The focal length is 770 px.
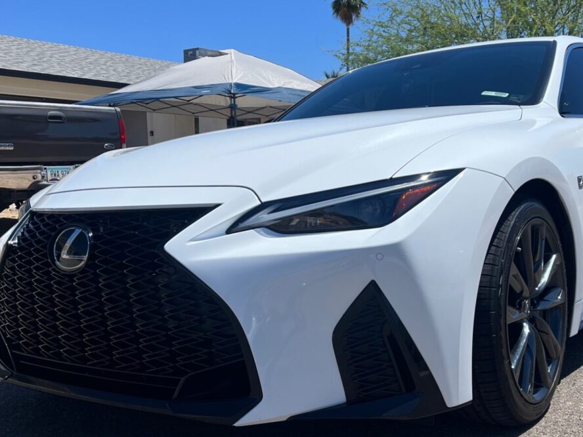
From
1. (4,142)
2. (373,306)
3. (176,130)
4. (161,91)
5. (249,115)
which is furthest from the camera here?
(176,130)

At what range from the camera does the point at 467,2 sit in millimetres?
15815

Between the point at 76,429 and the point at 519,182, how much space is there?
6.33 ft

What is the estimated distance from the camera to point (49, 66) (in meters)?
19.7

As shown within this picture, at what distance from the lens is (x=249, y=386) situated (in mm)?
2300

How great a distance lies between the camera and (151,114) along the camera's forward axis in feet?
72.3

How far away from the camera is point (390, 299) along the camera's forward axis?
2.24m

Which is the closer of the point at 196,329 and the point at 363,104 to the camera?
the point at 196,329

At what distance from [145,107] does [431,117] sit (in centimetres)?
1238

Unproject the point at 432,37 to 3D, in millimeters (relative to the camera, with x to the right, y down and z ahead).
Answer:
(2959, -3797, 15973)

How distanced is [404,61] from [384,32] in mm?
13009

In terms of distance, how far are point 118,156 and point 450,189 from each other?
4.79ft

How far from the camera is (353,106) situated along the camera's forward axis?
3911mm

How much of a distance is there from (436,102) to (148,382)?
192 centimetres

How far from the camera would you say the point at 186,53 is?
2470 cm

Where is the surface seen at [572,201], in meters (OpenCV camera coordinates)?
(1.13, -0.07, 3.03)

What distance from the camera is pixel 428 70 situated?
3.90m

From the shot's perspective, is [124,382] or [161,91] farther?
[161,91]

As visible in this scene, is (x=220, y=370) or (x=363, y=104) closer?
(x=220, y=370)

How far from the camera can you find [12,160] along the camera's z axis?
8698mm

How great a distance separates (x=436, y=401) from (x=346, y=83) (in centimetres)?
236

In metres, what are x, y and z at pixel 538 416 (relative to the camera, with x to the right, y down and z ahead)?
(0.91, 0.73, 2.76)

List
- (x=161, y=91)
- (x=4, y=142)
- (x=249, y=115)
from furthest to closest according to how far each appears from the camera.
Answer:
1. (x=249, y=115)
2. (x=161, y=91)
3. (x=4, y=142)
